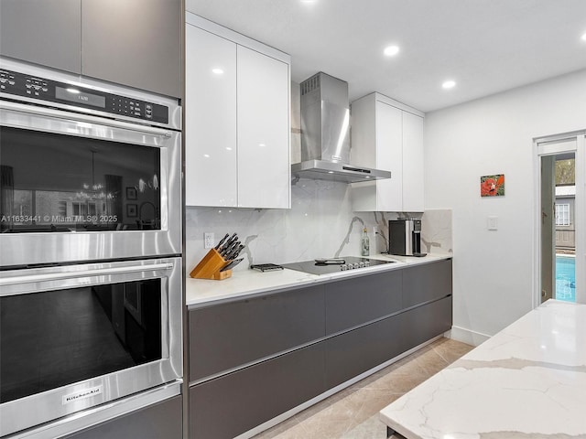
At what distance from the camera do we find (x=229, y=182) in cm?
199

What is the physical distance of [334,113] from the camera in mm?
2609

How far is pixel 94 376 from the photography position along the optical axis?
1.24 metres

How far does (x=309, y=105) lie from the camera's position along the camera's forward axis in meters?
2.66

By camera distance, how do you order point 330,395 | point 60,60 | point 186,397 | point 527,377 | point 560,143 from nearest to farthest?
point 527,377
point 60,60
point 186,397
point 330,395
point 560,143

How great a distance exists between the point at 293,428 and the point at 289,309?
2.50ft

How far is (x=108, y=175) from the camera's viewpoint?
4.17 feet

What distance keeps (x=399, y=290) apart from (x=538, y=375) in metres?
1.89

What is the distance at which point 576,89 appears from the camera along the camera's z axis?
2.54m

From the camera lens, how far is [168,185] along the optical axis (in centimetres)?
141

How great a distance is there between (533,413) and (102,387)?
1.44 meters

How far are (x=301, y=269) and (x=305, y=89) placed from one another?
1571 mm

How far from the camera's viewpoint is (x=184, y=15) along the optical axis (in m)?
1.45

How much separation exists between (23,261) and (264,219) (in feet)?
5.38

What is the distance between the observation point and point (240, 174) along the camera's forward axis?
80.2 inches

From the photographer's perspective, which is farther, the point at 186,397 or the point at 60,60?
the point at 186,397

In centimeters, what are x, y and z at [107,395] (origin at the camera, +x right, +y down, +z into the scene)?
(-76, 72, 126)

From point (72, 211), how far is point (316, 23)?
1708 millimetres

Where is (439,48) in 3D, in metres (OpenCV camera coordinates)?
(1.04, -1.22, 2.21)

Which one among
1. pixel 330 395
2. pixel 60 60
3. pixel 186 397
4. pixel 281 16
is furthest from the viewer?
pixel 330 395

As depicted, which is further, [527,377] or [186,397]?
[186,397]

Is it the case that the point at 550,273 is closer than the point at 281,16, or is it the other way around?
the point at 281,16

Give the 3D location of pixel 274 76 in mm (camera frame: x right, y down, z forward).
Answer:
(-135, -1027, 2209)
